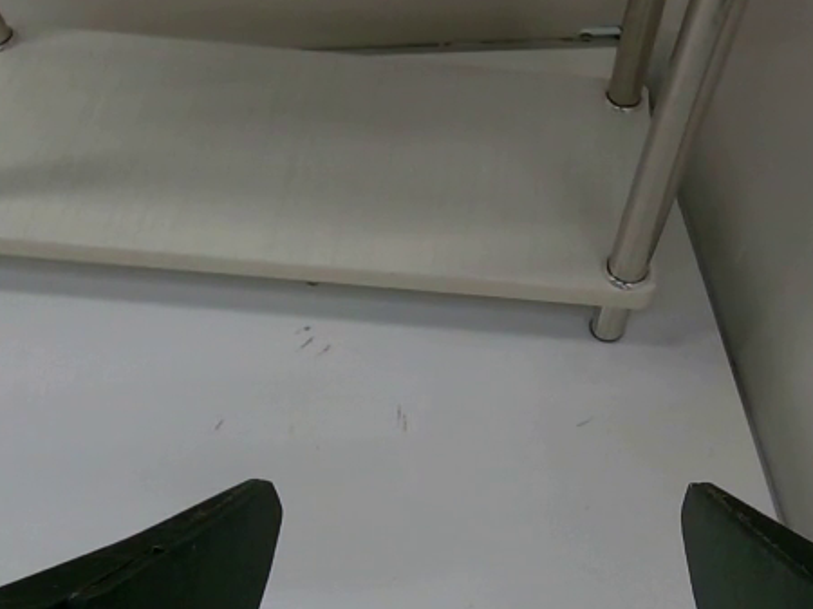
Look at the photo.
**I want to know the distance between the gripper fingertips and the silver shelf leg seen at (716, 4). Give it in inches. Tell me briefly.**
Looks like 9.6 inches.

